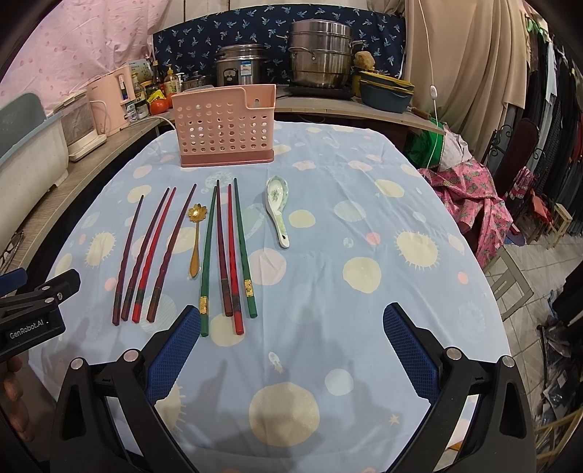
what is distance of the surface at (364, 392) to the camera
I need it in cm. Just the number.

15.0

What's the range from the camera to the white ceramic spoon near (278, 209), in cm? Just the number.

30.0

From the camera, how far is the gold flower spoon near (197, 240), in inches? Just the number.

10.3

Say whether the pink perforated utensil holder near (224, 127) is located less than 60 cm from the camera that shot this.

yes

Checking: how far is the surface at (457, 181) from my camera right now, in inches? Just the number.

29.2

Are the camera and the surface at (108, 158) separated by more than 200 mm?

yes

